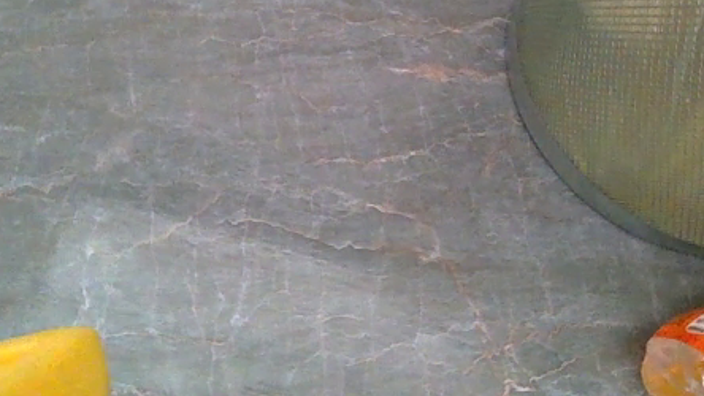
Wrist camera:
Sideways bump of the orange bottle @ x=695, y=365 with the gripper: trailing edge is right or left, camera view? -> Left
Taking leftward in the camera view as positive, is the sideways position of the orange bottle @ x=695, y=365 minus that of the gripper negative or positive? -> Negative
